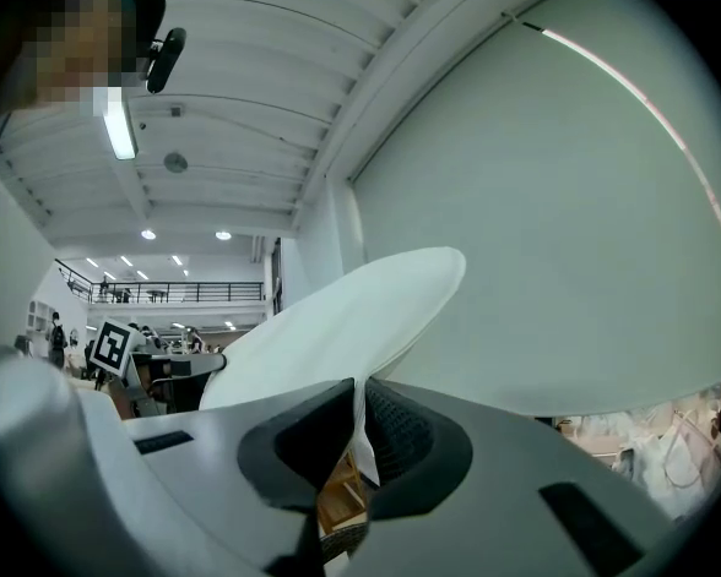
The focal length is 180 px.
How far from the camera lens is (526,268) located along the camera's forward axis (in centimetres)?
53.0

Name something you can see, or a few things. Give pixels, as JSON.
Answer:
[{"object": "cushion", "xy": [337, 320]}]

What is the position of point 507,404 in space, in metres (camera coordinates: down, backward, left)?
(0.465, -0.549, -0.589)

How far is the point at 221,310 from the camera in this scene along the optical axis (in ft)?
19.045

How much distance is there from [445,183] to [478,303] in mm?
598

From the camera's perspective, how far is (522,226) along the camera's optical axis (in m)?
0.530

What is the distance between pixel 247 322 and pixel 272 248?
302.5cm

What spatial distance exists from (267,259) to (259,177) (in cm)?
523.6

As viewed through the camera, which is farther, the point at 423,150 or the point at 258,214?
the point at 258,214

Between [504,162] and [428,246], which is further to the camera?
[428,246]

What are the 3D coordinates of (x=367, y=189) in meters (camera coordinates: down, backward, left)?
(-0.791, -1.370, -0.053)

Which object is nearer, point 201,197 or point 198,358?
point 198,358

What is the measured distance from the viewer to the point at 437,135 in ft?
2.619

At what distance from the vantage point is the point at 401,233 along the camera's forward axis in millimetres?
1075

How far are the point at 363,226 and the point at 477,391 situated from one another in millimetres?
1303

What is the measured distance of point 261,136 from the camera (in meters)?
1.216

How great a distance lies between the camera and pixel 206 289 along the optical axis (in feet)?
18.564

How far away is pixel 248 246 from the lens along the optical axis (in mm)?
6021
